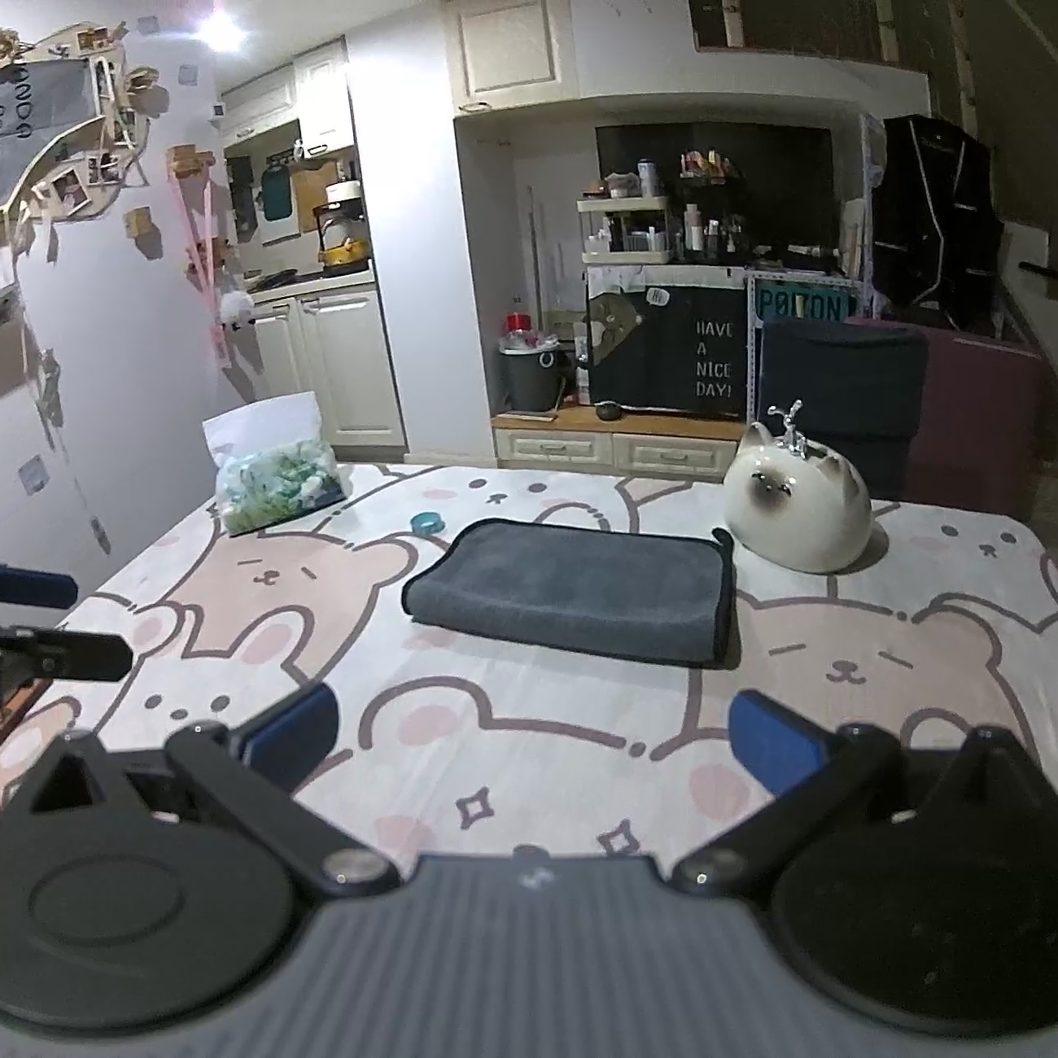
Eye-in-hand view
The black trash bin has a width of 8.8 inches.
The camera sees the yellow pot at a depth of 90.6 inches.
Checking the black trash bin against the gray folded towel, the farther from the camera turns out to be the black trash bin.
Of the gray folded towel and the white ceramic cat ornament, the gray folded towel is less tall.
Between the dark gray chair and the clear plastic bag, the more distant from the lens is the dark gray chair.
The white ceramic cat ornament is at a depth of 21.9 inches.
